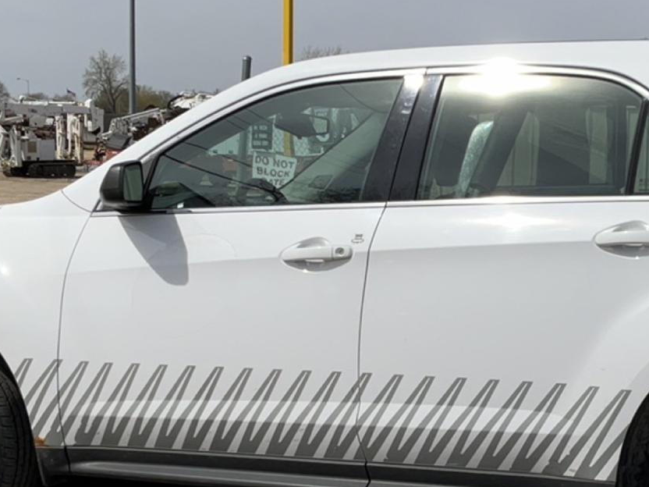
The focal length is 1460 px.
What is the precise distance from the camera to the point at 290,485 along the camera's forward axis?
5050mm

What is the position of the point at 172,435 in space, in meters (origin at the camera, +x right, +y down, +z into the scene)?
(-0.54, 0.68, 5.23)

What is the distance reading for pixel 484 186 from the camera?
484cm

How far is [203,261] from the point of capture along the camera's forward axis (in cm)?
521

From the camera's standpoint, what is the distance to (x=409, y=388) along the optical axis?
482 cm

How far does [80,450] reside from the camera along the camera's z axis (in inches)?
214

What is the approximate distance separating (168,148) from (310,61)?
1.98ft

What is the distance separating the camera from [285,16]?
21.0m

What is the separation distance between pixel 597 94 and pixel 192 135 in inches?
59.8

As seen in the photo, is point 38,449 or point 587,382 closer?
point 587,382

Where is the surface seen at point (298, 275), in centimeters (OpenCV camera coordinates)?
(-9, 11, 502)

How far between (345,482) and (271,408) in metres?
0.37

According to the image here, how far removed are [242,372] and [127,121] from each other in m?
22.3

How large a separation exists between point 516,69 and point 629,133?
0.49 meters

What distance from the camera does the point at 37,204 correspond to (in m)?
5.73

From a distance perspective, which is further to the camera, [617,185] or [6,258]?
[6,258]

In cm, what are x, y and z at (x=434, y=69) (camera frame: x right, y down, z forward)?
(38, -60, 506)

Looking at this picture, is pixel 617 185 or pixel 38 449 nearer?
pixel 617 185

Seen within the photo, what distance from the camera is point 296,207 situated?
5.14 meters

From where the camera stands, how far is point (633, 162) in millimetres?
4610

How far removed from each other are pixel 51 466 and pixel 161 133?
4.26 feet
